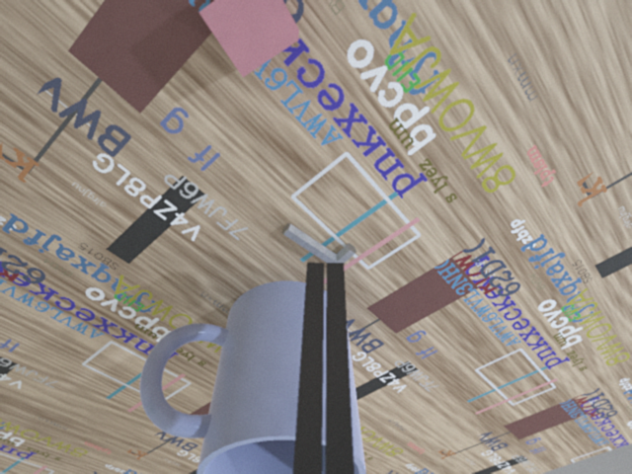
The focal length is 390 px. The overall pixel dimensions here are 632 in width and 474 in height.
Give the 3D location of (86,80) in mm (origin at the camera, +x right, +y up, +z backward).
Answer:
(-96, 66, -162)

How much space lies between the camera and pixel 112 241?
211 millimetres

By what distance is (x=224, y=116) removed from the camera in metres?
0.173

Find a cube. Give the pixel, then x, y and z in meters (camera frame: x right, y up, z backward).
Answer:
[251, 30], at (-0.022, 0.070, -0.132)

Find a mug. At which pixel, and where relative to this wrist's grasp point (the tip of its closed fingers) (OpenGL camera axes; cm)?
(247, 385), offset (-3.6, -5.0, -1.6)

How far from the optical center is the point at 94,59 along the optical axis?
158 millimetres

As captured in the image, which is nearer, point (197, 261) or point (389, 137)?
point (389, 137)

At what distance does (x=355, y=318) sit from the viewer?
253mm

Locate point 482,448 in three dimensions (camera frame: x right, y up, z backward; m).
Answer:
(0.156, -0.198, -0.363)

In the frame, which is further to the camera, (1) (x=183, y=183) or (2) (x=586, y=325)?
(2) (x=586, y=325)

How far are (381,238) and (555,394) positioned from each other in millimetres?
224

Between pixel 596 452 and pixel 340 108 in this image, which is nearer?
pixel 340 108

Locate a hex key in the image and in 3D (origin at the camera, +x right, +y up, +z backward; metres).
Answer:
(317, 246), at (0.001, -0.005, -0.210)

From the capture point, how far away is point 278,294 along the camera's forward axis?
0.222m

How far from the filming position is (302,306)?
0.217 metres

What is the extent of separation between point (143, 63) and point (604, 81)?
197 millimetres

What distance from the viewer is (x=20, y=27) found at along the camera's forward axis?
5.91 inches

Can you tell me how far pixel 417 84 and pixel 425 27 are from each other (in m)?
0.022

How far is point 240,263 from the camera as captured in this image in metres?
0.223

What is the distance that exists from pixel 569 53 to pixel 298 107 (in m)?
0.116
